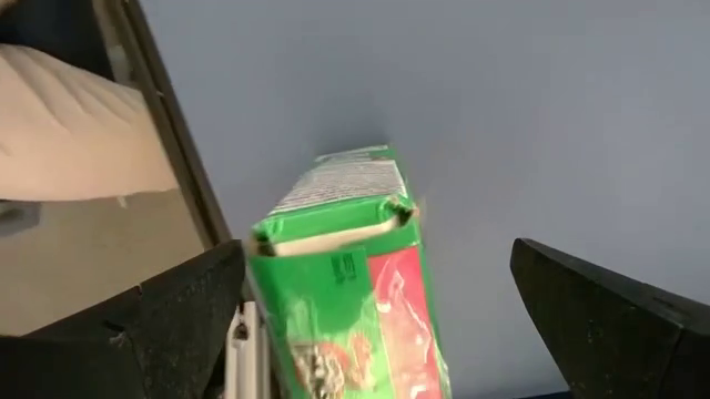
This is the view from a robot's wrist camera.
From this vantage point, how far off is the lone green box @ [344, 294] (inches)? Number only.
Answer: 3.2
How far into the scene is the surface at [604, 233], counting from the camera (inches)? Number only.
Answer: 7.6
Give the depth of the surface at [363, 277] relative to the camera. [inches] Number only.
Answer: 3.1
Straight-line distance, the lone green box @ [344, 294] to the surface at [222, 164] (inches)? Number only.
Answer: 5.9
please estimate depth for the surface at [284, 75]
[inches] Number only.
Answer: 7.5
